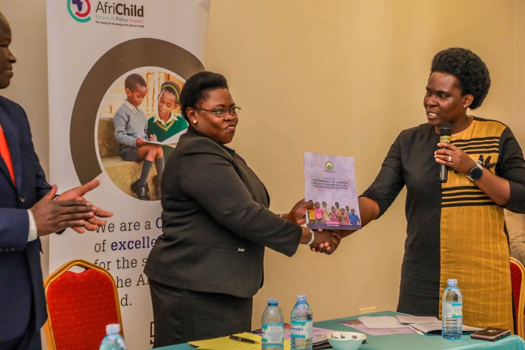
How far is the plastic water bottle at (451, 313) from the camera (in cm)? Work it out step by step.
Opposite edges: (452, 278), (452, 339)
Physical size parallel to the image plane ≈ 24.3 cm
Size in pixels = 339 − 278 = 61 px
Focal length ≈ 520 px
Distance = focal length × physical size ÷ size in pixels = 520 × 24.3 ÷ 61 = 207.1 cm
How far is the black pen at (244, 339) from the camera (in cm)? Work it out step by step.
Opposite edges: (228, 336), (257, 343)
Physical size parallel to the image plane ≈ 11.0 cm
Size in pixels = √((257 − 228)² + (343 − 336)²) = 30 px
Distance = focal length × physical size ÷ size in pixels = 520 × 11.0 ÷ 30 = 190.7 cm
